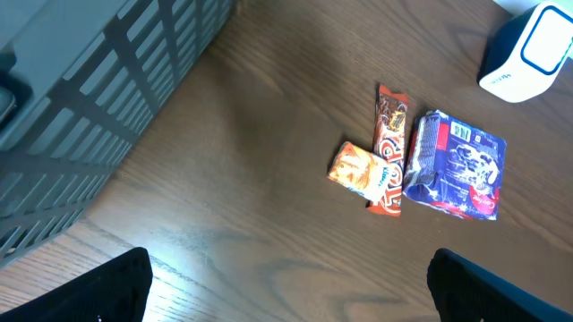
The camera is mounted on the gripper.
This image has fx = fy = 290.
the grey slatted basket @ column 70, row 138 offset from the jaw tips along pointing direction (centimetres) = 9.0
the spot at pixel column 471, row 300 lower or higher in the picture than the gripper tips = lower
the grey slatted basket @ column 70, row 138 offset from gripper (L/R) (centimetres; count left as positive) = 13.0
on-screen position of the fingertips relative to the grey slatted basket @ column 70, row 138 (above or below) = below
